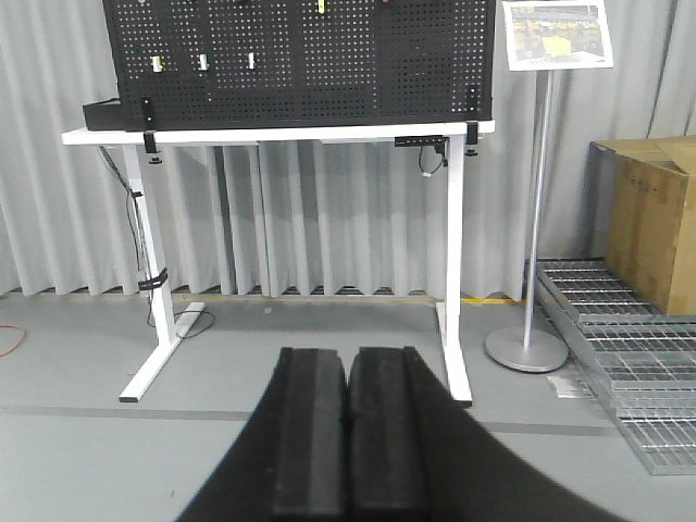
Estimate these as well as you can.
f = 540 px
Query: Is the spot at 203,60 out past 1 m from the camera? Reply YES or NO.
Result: YES
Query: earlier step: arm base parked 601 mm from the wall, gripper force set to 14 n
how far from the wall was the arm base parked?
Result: 601 mm
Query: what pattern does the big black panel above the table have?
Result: it's covered in a regular grid of small holes.
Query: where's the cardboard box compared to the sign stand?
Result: to the right of it
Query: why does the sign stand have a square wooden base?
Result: it doesn't, its base is a round grey disc.
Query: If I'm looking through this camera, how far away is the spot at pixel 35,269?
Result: 2.48 m
